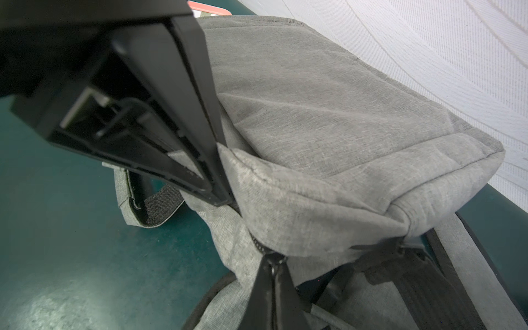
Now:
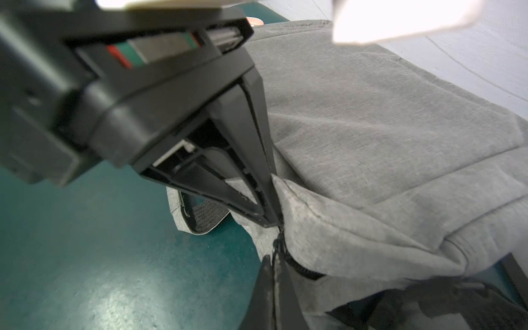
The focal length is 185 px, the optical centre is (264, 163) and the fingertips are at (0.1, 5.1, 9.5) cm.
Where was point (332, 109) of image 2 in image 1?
[294, 96]
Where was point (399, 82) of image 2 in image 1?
[356, 77]
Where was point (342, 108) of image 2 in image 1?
[304, 95]
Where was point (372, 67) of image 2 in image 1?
[333, 63]
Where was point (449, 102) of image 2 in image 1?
[397, 95]
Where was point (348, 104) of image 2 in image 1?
[310, 92]
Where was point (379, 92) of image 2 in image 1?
[338, 85]
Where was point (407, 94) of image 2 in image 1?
[363, 88]
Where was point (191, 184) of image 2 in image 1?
[121, 154]
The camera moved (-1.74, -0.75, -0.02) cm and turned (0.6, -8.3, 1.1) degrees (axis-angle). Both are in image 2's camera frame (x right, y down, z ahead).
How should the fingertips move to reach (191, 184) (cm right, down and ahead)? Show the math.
Match in image 1: (121, 154)
Lens distortion: small
Corrected for the turn = (121, 154) rotated by (-0.6, 8.3, -1.1) degrees = (160, 159)
Parallax in x = 160 - 191 = -31 px
Pixels from centre = 160 - 264 = -104 px
Depth = (focal length × move right - pixels from centre × move ahead) / parallax = (185 × (-1.74) - (-104) × (-0.02)) / (-31) = (-321.9 - 2.08) / (-31) = -323.98 / (-31) = 10.5 cm
Right of the camera = (x - centre x) × depth / focal length = (191 - 264) × 10.5 / 185 = -4.1 cm
Down from the camera = (y - centre y) × depth / focal length = (184 - 163) × 10.5 / 185 = 1.2 cm
From the fingertips = (right, down, depth) - fingertips = (-4.1, 1.2, 10.5) - (0.1, 5.1, 9.5) = (-4.2, -3.9, 1.0) cm
If I closed now, would that point be between the fingertips? no
